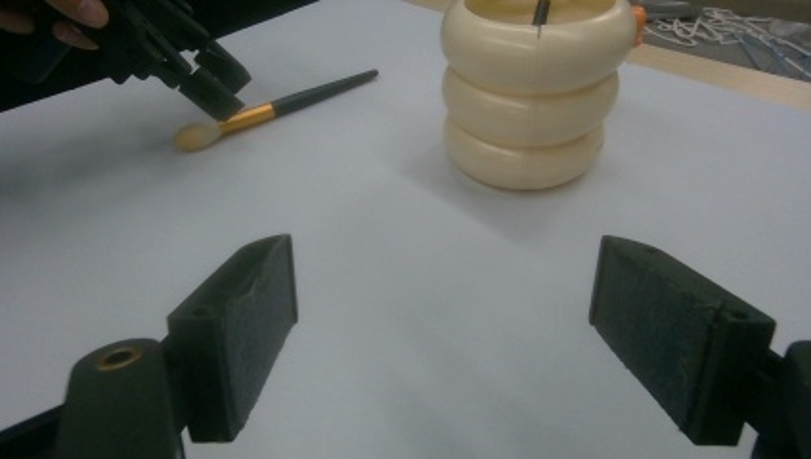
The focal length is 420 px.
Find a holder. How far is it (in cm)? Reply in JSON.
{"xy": [526, 94], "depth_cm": 21.4}
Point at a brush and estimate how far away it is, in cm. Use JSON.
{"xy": [272, 108], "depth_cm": 34.7}
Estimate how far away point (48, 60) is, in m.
0.272
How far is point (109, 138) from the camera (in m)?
0.348
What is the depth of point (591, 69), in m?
0.204
